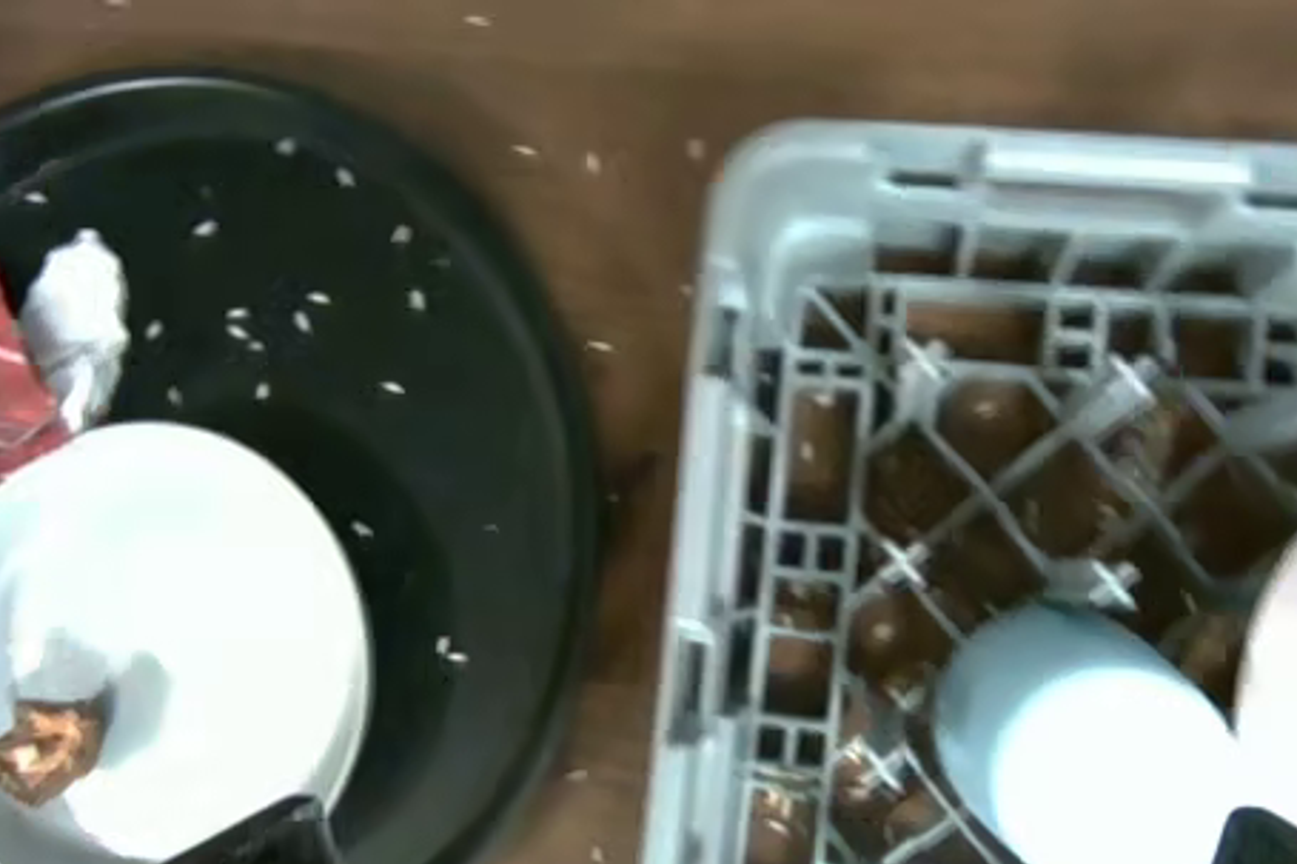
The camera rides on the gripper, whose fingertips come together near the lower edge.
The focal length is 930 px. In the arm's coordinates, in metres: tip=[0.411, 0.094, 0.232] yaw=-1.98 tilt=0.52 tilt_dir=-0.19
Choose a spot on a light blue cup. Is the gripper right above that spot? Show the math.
Light blue cup: at (1084, 757)
Where the gripper would land: (846, 663)
Offset right in the image: about 0.060 m
Offset up in the image: about -0.013 m
Image right, in the arm's axes = (cos(yaw), sin(yaw)) = (cos(-1.98), sin(-1.98)) = (-0.398, -0.917)
Image up, in the arm's axes = (-sin(yaw), cos(yaw)) = (0.917, -0.398)
Move = offset right * image right + offset up * image up = 0.060 * (-0.398, -0.917) + (-0.013) * (0.917, -0.398) = (-0.036, -0.050) m
Target = tip + move = (0.411, 0.094) + (-0.036, -0.050) = (0.375, 0.044) m
Length of the move = sqrt((-0.036)^2 + (-0.050)^2) = 0.062 m
Lined up (within 0.02 m)? 0.062 >= 0.02, so no
